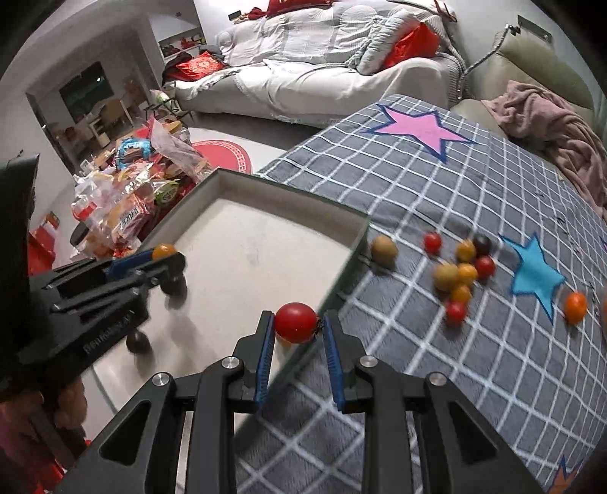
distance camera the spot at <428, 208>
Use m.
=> 0.239 m.
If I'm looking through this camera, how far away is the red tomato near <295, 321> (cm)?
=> 11.2 cm.
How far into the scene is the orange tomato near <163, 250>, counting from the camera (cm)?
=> 16.4 cm.
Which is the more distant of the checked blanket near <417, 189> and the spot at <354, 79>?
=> The spot at <354, 79>.
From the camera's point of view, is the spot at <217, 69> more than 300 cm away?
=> No.
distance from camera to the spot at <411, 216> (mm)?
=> 235 mm.
